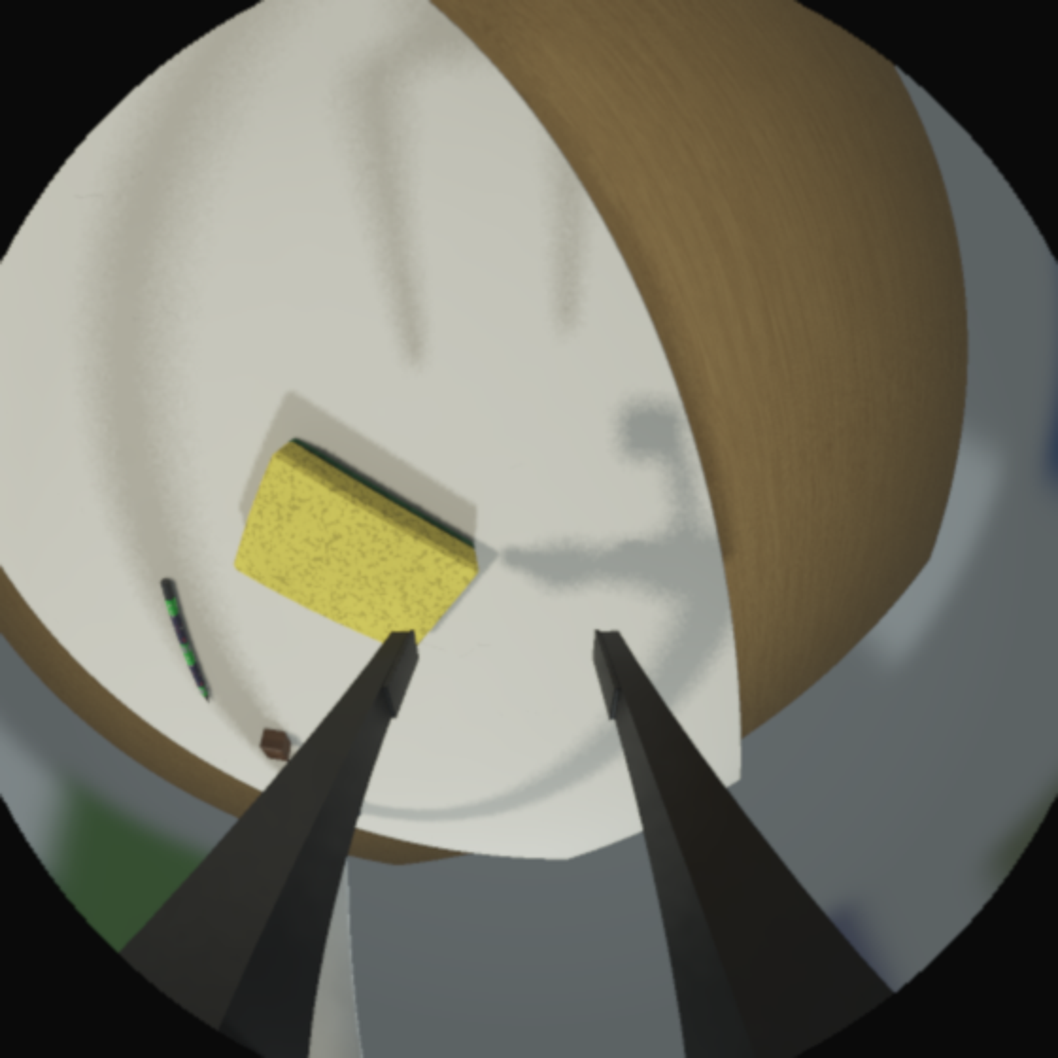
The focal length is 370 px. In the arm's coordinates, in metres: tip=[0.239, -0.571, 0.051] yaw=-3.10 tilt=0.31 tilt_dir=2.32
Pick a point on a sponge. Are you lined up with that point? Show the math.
Sponge: pixel (350, 548)
Spot straight below the gripper: (475, 514)
Offset right in the picture ~ -0.061 m
Offset up in the picture ~ 0.003 m
Picture right, in the arm's axes = (cos(yaw), sin(yaw)) = (cos(-3.10), sin(-3.10)) = (-0.999, -0.042)
Picture up, in the arm's axes = (-sin(yaw), cos(yaw)) = (0.042, -0.999)
Move = offset right * picture right + offset up * picture up = -0.061 * (-0.999, -0.042) + 0.003 * (0.042, -0.999) = (0.061, 0.000) m
Goal = tip + move = (0.239, -0.571) + (0.061, 0.000) = (0.300, -0.571) m
Length of the move = sqrt(0.061**2 + 0.000**2) = 0.061 m
Lined up (within 0.02 m)? 0.061 >= 0.02, so no
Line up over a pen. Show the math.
Pen: pixel (182, 635)
Spot straight below the gripper: (475, 514)
Offset right in the picture ~ -0.229 m
Offset up in the picture ~ -0.065 m
Picture right, in the arm's axes = (cos(yaw), sin(yaw)) = (cos(-3.10), sin(-3.10)) = (-0.999, -0.042)
Picture up, in the arm's axes = (-sin(yaw), cos(yaw)) = (0.042, -0.999)
Move = offset right * picture right + offset up * picture up = -0.229 * (-0.999, -0.042) + (-0.065) * (0.042, -0.999) = (0.226, 0.075) m
Goal = tip + move = (0.239, -0.571) + (0.226, 0.075) = (0.465, -0.496) m
Length of the move = sqrt(0.226**2 + 0.075**2) = 0.238 m
Lined up before moving (within 0.02 m)? 0.238 >= 0.02, so no
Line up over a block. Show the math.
Block: pixel (274, 745)
Spot straight below the gripper: (475, 514)
Offset right in the picture ~ -0.208 m
Offset up in the picture ~ -0.196 m
Picture right, in the arm's axes = (cos(yaw), sin(yaw)) = (cos(-3.10), sin(-3.10)) = (-0.999, -0.042)
Picture up, in the arm's axes = (-sin(yaw), cos(yaw)) = (0.042, -0.999)
Move = offset right * picture right + offset up * picture up = -0.208 * (-0.999, -0.042) + (-0.196) * (0.042, -0.999) = (0.200, 0.205) m
Goal = tip + move = (0.239, -0.571) + (0.200, 0.205) = (0.439, -0.366) m
Length of the move = sqrt(0.200**2 + 0.205**2) = 0.286 m
Lined up before moving (within 0.02 m)? 0.286 >= 0.02, so no
